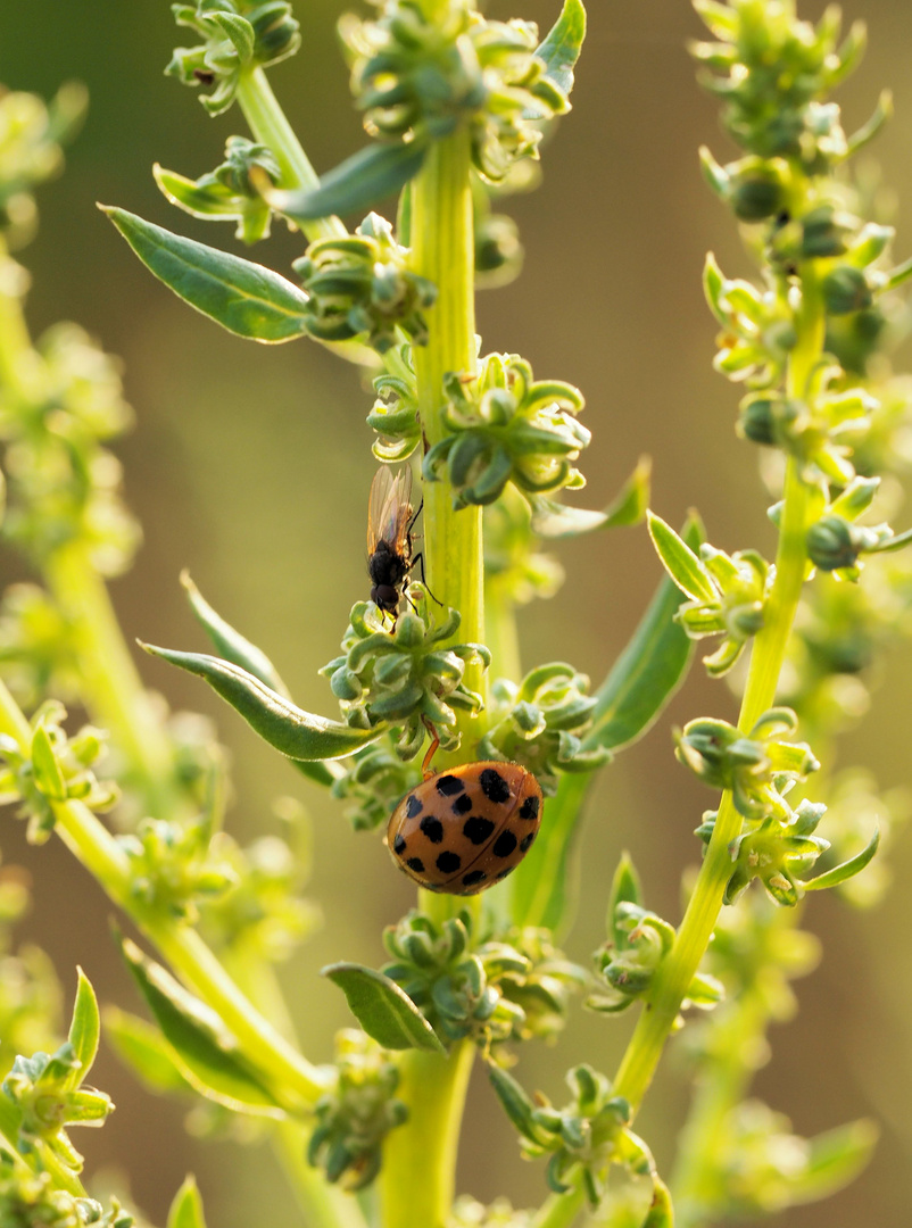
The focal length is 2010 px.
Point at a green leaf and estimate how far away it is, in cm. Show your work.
Position in the image: (612, 731)
Opposite edges: (523, 922), (699, 532)
Size in pixels = sqrt((699 - 523)^2 + (922 - 532)^2) = 428 px
True size ≈ 1.8 cm
Depth = focal length * true size / size in pixels = 2010 * 1.8 / 428 = 8.5 cm
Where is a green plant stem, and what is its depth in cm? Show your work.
Position in the image: (755, 703)
Opposite edges: (638, 1102), (810, 266)
Size in pixels = sqrt((810 - 638)^2 + (1102 - 266)^2) = 854 px
True size ≈ 3.1 cm
Depth = focal length * true size / size in pixels = 2010 * 3.1 / 854 = 7.3 cm
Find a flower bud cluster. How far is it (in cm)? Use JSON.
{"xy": [480, 979], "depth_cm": 7.5}
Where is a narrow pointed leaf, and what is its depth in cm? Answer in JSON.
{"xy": [272, 710], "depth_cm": 6.9}
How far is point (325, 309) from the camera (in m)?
0.068
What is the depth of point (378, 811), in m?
0.082
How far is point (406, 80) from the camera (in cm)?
6.4
